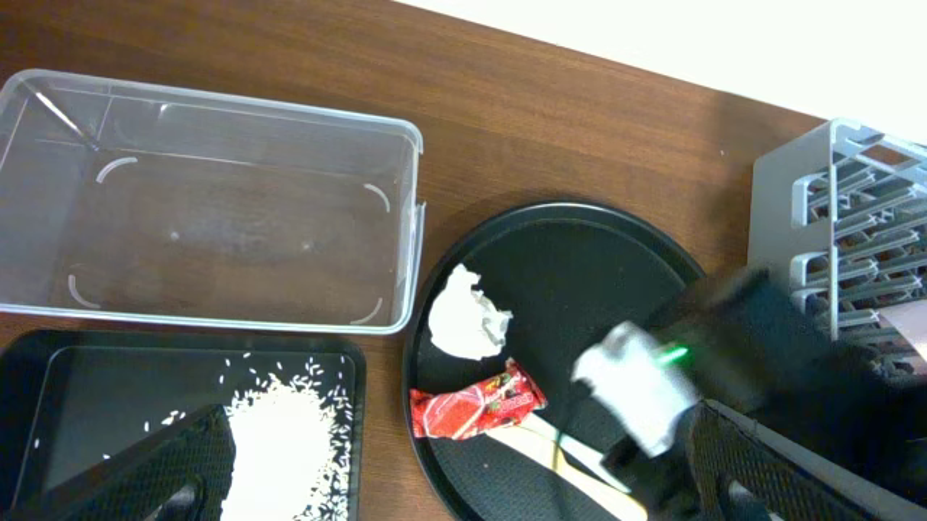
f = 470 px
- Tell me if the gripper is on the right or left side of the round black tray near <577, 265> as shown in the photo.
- Left.
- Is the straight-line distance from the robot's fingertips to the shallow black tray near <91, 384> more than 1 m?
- No.
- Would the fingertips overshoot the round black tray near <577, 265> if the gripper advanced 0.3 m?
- No.
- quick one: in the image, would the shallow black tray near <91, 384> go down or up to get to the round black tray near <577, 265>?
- Up.
